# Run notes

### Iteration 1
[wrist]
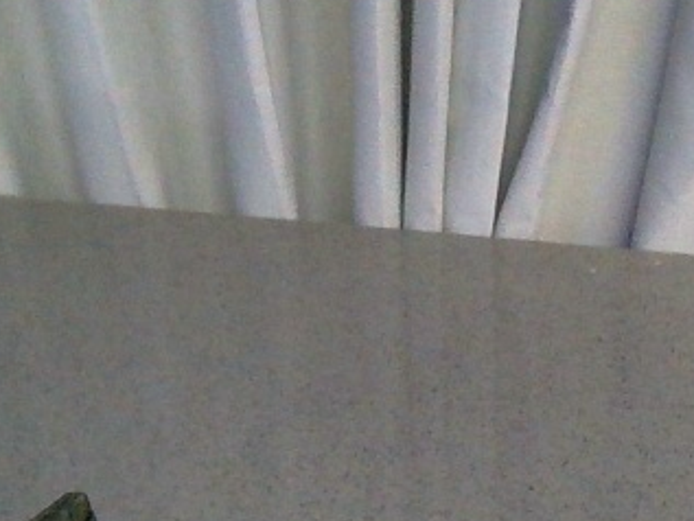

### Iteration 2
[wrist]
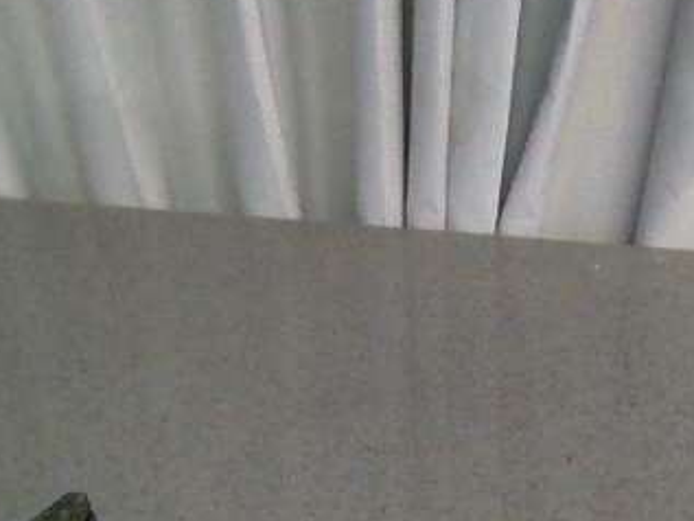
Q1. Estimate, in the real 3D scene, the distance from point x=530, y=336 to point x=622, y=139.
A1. 0.180 metres.

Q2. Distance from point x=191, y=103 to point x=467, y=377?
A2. 0.347 metres.

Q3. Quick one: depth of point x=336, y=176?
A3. 0.718 metres.

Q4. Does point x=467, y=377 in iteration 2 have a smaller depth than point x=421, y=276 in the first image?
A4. Yes.

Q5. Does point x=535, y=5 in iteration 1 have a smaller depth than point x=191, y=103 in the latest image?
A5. Yes.

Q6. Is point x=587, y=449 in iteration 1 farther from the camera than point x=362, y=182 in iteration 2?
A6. No.

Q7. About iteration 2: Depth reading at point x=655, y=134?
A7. 0.616 metres.

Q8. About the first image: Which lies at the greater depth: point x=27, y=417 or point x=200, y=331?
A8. Point x=200, y=331.

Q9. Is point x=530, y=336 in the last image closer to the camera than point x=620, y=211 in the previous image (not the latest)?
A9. Yes.

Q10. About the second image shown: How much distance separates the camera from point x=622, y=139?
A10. 0.634 metres.

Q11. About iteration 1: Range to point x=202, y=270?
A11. 0.657 metres.

